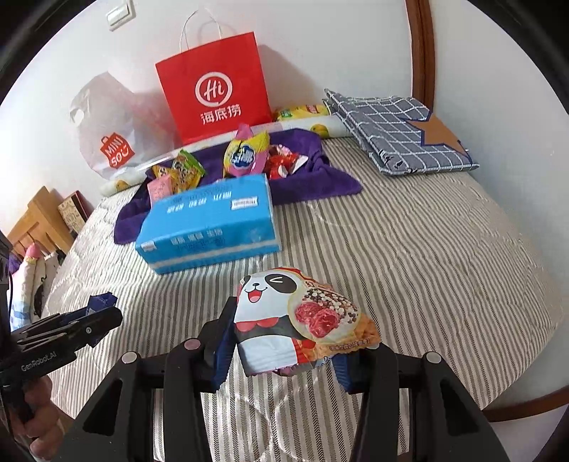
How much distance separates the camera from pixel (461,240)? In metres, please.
0.203 meters.
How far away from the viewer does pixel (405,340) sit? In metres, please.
0.152 meters.
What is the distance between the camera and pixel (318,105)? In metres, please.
0.513 meters.
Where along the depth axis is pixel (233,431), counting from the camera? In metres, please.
0.121 meters.
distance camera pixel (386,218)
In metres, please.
0.248 meters.
